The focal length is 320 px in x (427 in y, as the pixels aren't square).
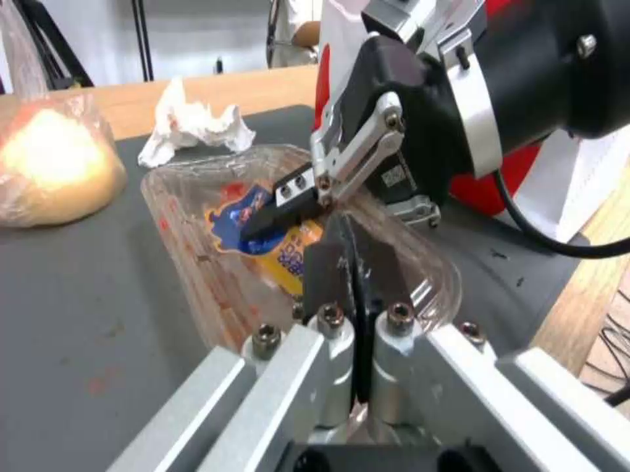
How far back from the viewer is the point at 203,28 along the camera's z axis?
8.487 feet

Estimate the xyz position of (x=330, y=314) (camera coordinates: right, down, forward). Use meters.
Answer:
(0.005, 0.018, 0.096)

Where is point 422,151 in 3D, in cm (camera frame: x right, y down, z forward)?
(4.9, -2.9, 14.3)

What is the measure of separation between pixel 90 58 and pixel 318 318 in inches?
108.87

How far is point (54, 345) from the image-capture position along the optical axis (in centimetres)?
16.1

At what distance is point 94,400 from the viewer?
14.2 cm

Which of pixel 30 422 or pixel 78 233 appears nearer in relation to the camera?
pixel 30 422

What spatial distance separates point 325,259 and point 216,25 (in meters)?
2.979

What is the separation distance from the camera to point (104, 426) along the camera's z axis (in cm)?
13.4

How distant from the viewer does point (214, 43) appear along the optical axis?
2689 mm

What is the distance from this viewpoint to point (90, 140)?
24.3cm

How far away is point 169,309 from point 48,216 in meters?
0.116

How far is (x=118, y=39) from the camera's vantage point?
2234mm

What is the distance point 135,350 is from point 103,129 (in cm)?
17.1

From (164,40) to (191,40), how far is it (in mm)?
212

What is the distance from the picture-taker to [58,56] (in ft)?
6.316

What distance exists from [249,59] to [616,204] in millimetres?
3026

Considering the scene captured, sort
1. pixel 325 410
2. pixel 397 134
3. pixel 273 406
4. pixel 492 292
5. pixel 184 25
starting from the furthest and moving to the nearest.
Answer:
pixel 184 25
pixel 492 292
pixel 397 134
pixel 325 410
pixel 273 406

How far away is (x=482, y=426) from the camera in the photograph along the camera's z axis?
0.065 m

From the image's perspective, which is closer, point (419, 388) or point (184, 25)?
point (419, 388)

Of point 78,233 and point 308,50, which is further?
point 308,50

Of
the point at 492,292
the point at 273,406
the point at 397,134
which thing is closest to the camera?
the point at 273,406

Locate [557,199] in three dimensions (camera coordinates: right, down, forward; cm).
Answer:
(17.8, -2.1, 23.1)
